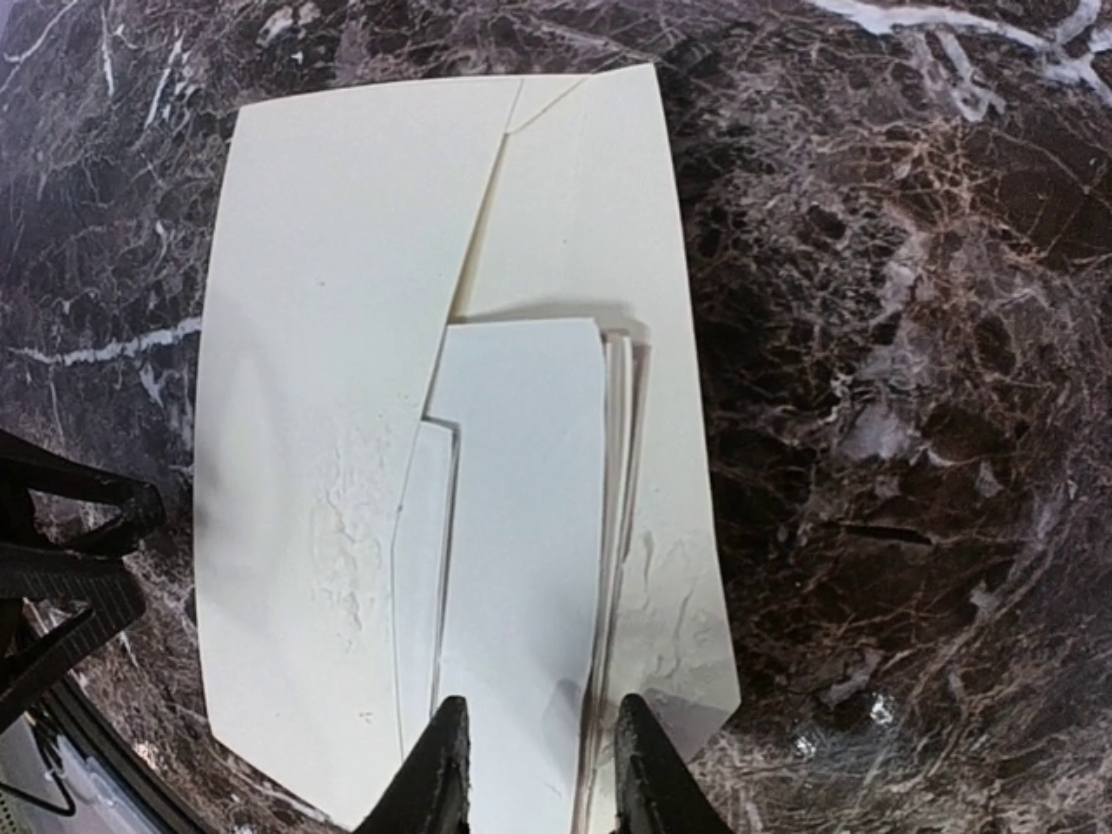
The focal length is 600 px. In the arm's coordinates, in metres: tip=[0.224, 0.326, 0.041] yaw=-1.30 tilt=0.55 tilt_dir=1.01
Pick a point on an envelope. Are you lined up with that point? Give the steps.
Envelope: at (391, 212)
Spot straight below the gripper: (583, 669)
Gap right in the image ≈ -0.049 m
Gap up in the image ≈ 0.098 m
Image right, in the arm's axes = (cos(yaw), sin(yaw)) = (cos(-1.30), sin(-1.30)) = (0.267, -0.964)
Image up, in the arm's axes = (-sin(yaw), cos(yaw)) = (0.964, 0.267)
Move = gap right * image right + gap up * image up = -0.049 * (0.267, -0.964) + 0.098 * (0.964, 0.267) = (0.081, 0.073) m
Target = tip + move = (0.224, 0.326) + (0.081, 0.073) = (0.305, 0.399) m
Distance to move = sqrt(0.081^2 + 0.073^2) = 0.109 m
Lined up (within 0.02 m)? 0.109 >= 0.02, so no
